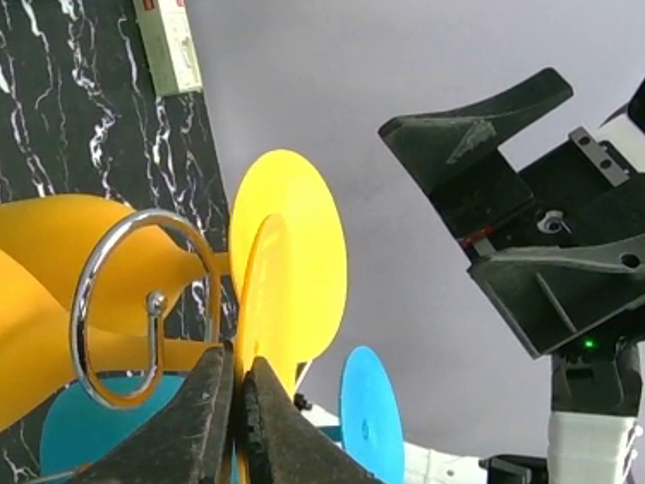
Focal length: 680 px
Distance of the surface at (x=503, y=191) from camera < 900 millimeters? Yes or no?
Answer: yes
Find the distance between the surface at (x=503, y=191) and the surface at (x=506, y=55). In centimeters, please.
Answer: 43.0 centimeters
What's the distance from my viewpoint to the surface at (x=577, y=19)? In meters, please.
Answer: 0.748 meters
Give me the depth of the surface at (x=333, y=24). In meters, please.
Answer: 0.838 meters
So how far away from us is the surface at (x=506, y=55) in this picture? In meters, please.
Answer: 0.783 meters
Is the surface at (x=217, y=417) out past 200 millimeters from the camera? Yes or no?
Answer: no
